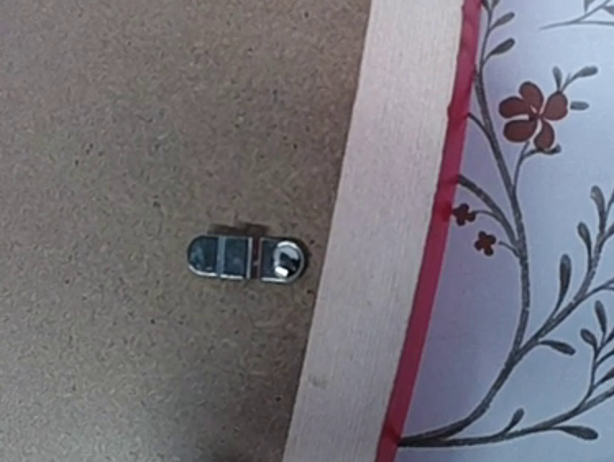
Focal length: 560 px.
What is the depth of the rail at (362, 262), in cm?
9.4
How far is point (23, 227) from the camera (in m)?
0.139
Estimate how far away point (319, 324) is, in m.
0.096
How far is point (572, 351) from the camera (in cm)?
9.0
